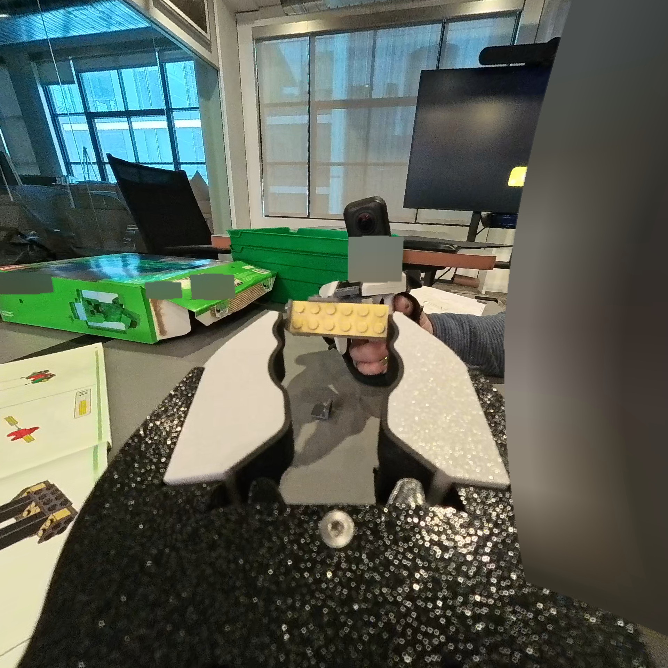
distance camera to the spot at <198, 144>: 4002 mm.
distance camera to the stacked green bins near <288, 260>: 495 mm.
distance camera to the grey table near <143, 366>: 313 mm.
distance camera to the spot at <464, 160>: 2292 mm.
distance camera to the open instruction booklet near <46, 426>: 219 mm.
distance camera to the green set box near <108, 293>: 340 mm.
